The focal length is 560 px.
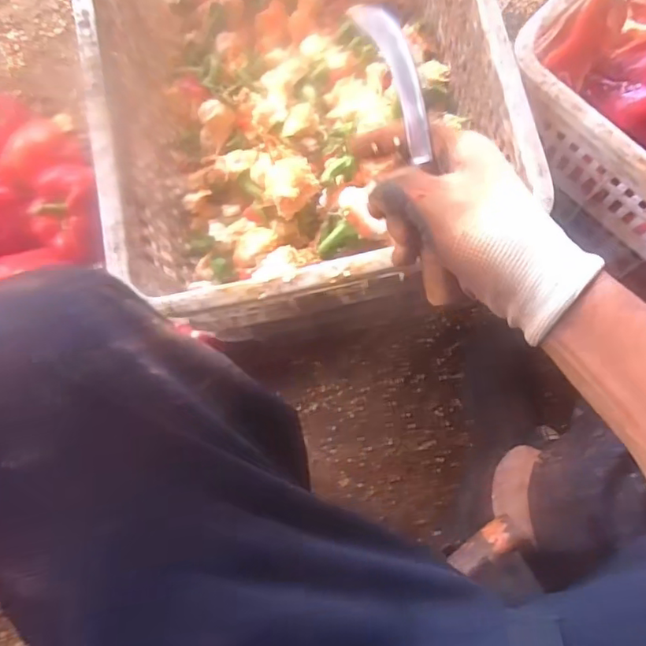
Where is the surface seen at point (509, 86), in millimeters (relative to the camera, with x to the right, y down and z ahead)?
(155, -194, 439)

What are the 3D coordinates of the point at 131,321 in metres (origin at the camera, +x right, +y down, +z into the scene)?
(-0.097, -0.001, 0.307)

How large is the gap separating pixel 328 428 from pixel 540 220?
46.8cm

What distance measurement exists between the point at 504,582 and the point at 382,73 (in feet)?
1.734

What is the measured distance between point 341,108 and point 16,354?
1.305ft

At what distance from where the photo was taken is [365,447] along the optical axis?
69.7cm

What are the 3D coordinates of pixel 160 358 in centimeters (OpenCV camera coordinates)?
(-8.3, 1.9, 30.9)

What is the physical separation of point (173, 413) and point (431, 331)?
0.461 metres

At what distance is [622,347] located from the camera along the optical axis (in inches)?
10.37

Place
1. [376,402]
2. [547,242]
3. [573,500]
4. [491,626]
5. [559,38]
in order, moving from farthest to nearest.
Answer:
[376,402] > [573,500] > [559,38] > [491,626] > [547,242]

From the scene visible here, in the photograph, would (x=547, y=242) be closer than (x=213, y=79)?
Yes

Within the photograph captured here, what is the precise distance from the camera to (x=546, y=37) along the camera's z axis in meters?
0.453

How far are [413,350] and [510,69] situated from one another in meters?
0.363

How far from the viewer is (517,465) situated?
1.864 feet

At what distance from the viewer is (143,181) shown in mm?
547

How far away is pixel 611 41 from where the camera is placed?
0.475 meters

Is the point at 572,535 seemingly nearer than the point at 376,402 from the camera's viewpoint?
Yes

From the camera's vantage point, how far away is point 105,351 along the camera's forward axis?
0.288 meters

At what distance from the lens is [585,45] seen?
46.4cm

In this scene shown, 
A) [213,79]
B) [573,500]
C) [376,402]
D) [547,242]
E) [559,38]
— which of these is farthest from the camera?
[376,402]

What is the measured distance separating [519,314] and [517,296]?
1.5cm

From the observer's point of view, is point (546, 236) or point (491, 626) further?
point (491, 626)

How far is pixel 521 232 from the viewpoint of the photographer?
27.7cm
